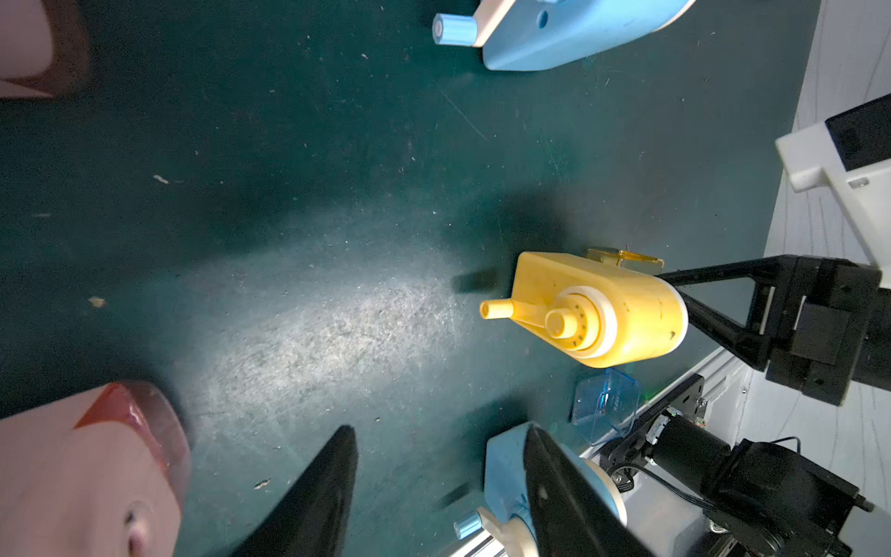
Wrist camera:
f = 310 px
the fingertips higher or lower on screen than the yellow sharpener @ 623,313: lower
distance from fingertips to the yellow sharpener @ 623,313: 11 cm
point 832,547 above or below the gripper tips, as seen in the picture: below
